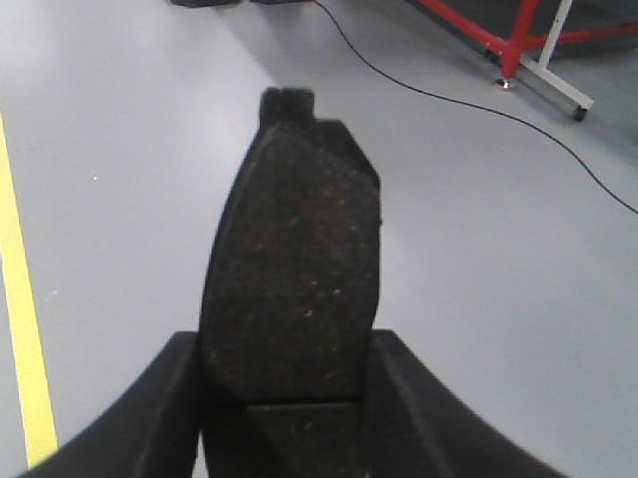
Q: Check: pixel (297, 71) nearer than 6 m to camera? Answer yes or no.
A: yes
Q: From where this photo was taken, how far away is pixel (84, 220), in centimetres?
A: 158 cm
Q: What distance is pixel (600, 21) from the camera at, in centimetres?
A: 288 cm
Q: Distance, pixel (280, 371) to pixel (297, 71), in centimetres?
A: 235 cm
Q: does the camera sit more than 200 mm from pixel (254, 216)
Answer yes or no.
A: no
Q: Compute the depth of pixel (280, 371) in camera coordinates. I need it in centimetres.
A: 12 cm
